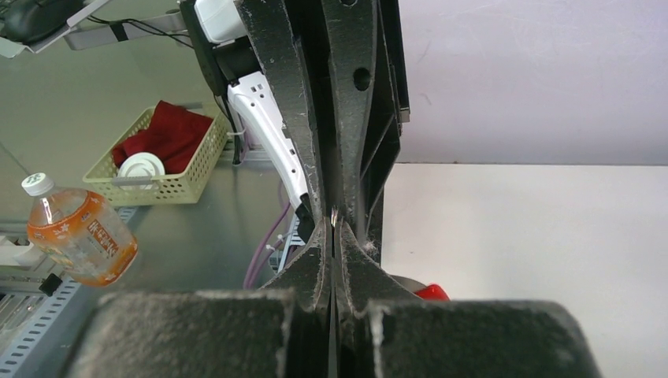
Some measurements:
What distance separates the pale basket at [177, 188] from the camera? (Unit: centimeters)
65.3
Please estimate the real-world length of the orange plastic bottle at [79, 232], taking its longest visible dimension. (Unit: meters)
0.193
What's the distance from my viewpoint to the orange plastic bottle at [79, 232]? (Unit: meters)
0.484
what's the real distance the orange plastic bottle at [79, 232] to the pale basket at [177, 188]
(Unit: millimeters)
191
